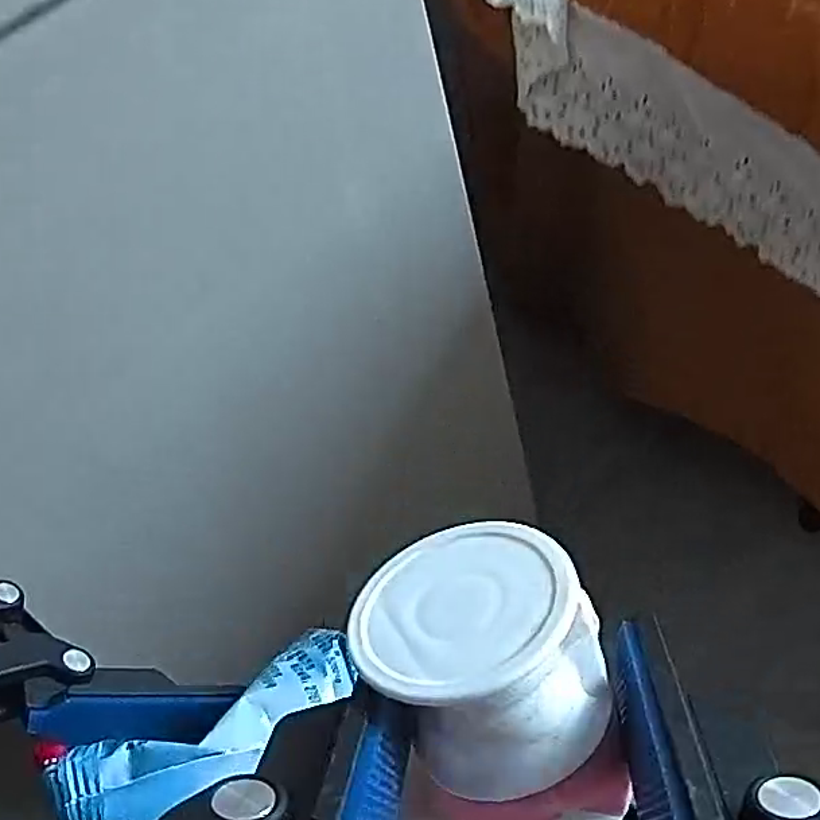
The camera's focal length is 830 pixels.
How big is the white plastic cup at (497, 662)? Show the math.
True size ≈ 3.6 cm
Opposite edges: (415, 544), (573, 770)
Apparent size = √((573 − 415)² + (770 − 544)²) = 276 px
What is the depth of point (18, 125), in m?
0.229
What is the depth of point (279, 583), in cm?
48.7
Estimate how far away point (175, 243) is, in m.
0.303
